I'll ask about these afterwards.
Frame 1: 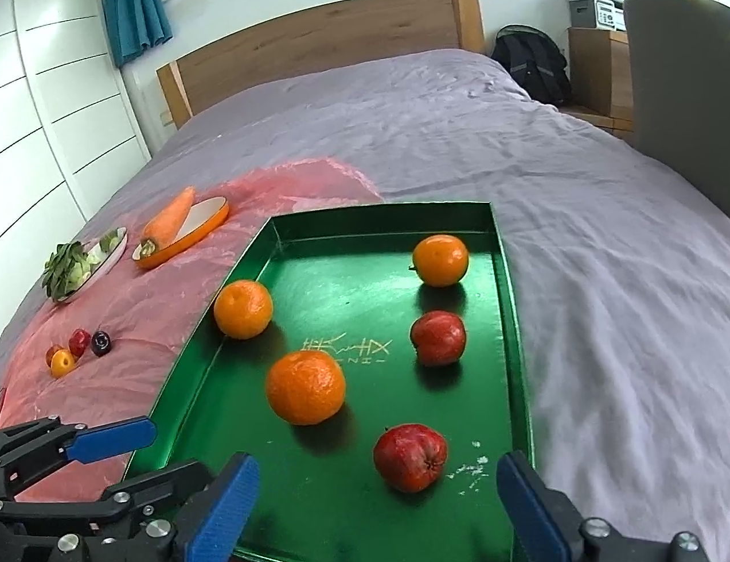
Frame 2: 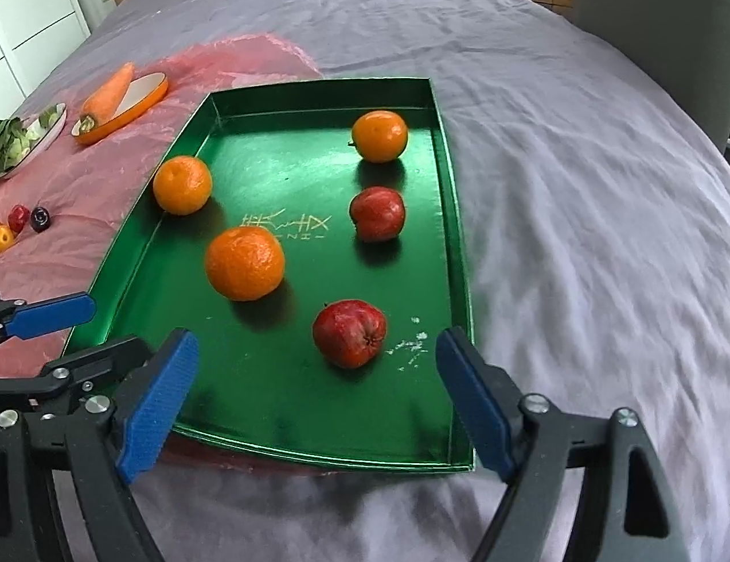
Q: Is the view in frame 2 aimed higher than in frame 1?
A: no
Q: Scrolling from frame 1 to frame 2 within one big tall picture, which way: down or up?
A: down
